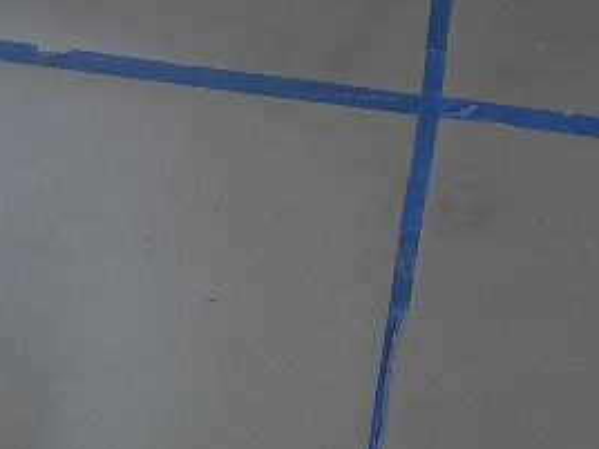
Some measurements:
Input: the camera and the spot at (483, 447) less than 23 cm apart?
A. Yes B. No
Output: B
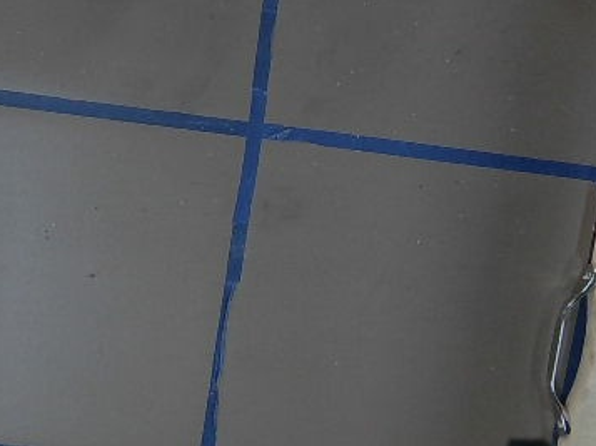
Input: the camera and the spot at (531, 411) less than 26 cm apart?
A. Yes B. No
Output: B
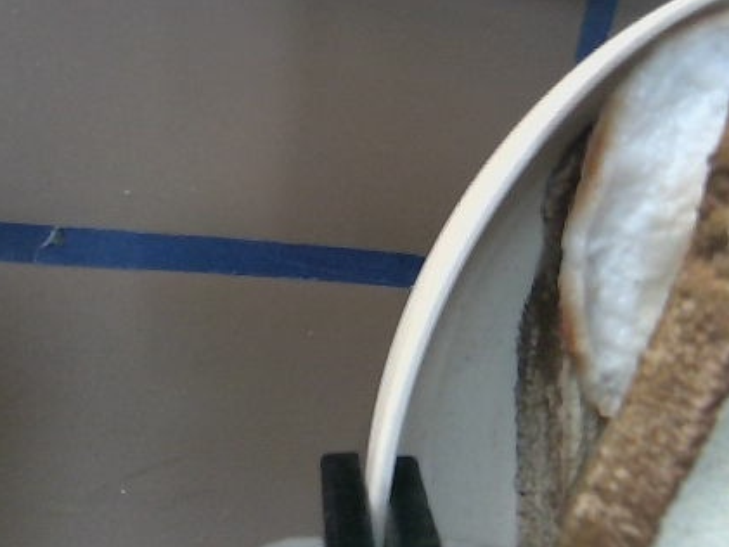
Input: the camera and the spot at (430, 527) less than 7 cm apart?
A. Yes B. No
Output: B
